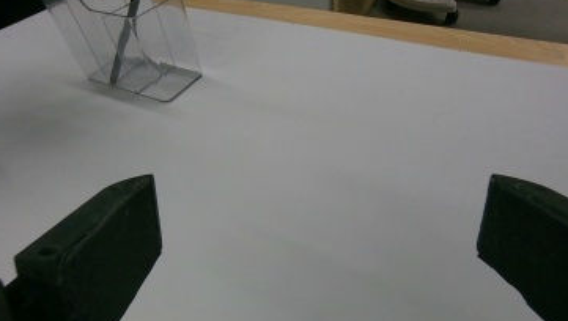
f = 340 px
Input: Find the distance between the point at (422, 301) and the camera. Measure in mm.
Output: 185mm
Input: depth from camera for the point at (117, 216)
Measure in mm.
Output: 74mm
Input: Can you tell how far the point at (447, 99) is from the camera? Measure in mm.
Output: 308mm
